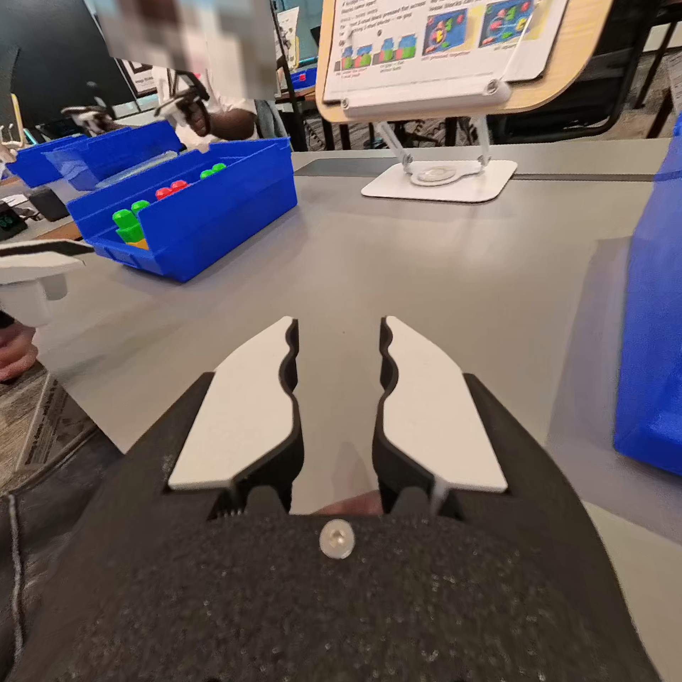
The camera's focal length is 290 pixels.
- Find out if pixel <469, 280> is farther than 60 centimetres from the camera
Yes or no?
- no
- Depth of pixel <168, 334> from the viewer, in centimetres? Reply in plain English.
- In this image, the depth of pixel <168, 334> is roughly 32.4 centimetres.
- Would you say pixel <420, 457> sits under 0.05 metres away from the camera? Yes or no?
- no
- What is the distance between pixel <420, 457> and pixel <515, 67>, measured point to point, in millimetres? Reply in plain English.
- From pixel <420, 457> to pixel <515, 67> it is 421 millimetres.
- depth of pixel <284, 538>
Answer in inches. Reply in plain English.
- The estimated depth of pixel <284, 538> from the camera is 1.9 inches.
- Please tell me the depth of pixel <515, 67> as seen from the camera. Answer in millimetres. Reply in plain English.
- The camera sees pixel <515, 67> at a depth of 298 millimetres.
